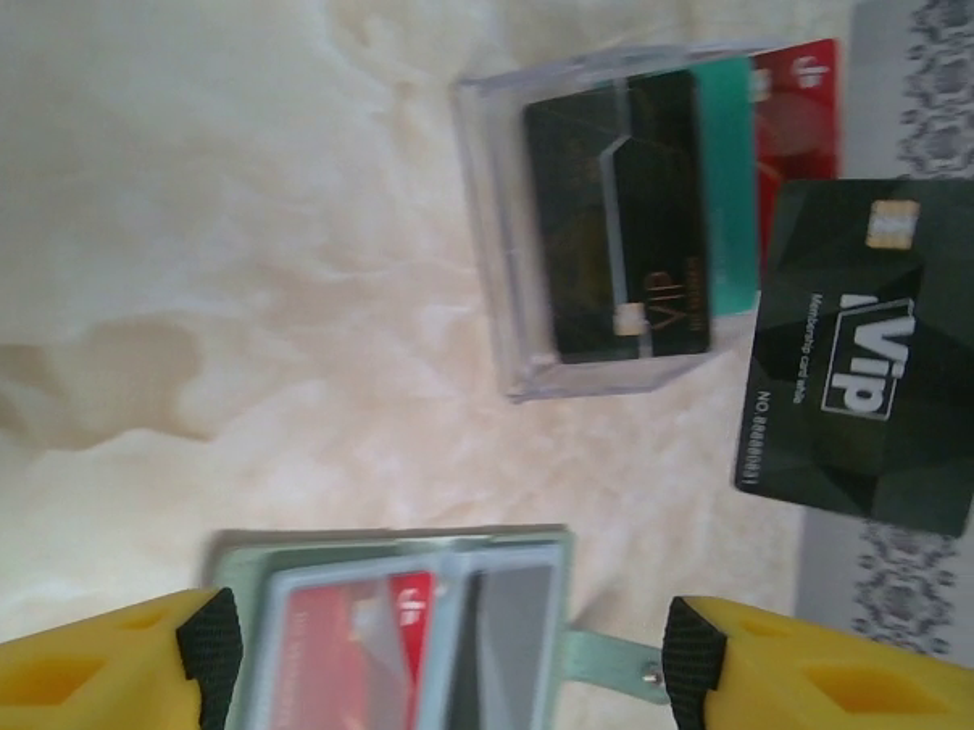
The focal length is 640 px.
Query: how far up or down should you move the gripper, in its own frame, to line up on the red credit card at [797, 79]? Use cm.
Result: 7.4 cm up.
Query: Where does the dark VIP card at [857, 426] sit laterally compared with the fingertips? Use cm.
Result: 10.5 cm to the right.
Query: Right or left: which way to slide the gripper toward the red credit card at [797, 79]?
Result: Right.
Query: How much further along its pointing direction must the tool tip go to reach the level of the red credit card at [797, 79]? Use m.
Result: 0.185 m.
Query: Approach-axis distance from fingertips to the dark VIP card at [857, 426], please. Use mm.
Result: 74 mm.
